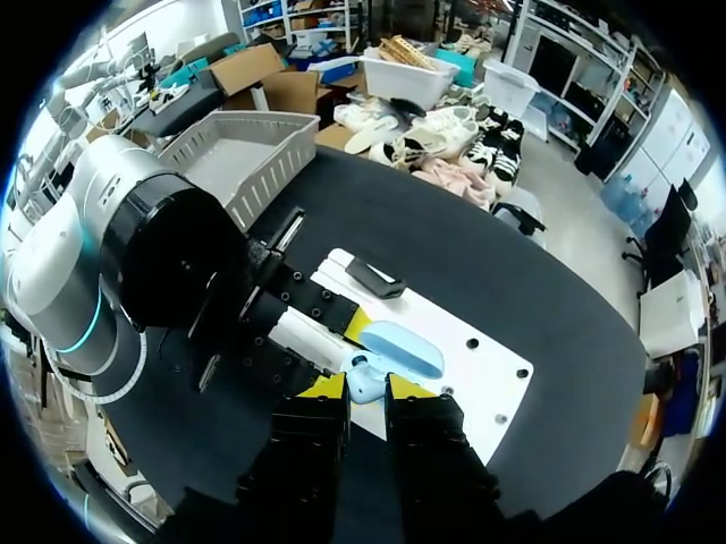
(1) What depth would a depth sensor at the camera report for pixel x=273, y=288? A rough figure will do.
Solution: about 13cm
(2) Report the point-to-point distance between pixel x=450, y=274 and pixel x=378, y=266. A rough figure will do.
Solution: about 9cm
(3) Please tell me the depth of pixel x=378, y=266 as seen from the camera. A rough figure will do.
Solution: about 30cm
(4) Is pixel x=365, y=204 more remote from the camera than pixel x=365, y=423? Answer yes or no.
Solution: yes
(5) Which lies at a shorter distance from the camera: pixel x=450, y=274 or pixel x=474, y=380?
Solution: pixel x=474, y=380
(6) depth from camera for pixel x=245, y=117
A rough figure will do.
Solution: about 36cm
